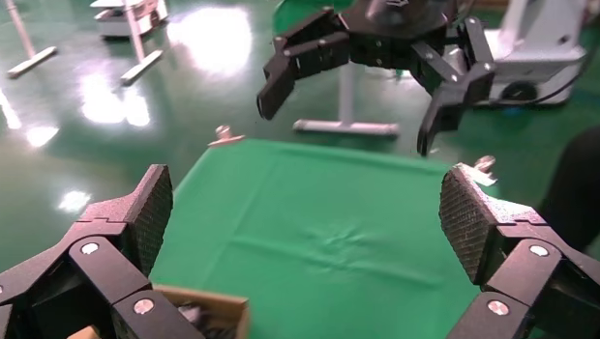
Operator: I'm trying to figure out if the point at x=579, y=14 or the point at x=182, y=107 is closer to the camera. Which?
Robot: The point at x=579, y=14.
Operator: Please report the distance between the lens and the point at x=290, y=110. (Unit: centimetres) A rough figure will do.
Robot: 254 cm.
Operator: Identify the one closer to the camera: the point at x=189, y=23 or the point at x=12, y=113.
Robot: The point at x=12, y=113.
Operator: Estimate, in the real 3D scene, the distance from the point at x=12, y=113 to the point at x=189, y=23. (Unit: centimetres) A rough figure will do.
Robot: 182 cm.
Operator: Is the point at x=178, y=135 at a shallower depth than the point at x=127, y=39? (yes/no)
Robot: Yes.
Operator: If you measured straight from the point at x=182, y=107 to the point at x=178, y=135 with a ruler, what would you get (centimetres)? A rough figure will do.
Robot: 33 cm.
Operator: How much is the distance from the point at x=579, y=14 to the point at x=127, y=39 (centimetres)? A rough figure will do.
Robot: 333 cm.
